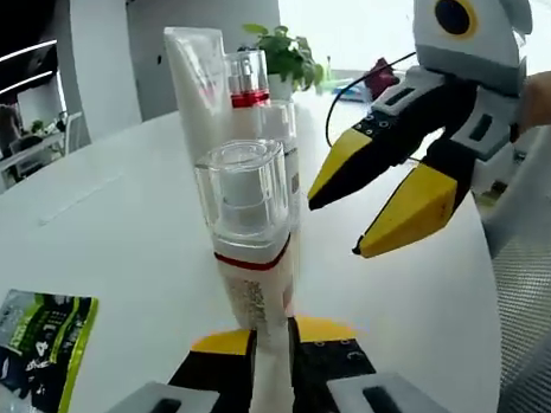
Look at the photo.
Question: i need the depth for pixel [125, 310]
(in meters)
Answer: 0.163 m

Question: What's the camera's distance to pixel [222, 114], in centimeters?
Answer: 17.2 cm

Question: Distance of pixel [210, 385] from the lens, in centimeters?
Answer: 6.1 cm

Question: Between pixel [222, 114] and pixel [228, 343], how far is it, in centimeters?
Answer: 15.0 cm

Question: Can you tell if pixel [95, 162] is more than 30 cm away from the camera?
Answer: yep

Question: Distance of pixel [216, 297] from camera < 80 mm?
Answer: nope

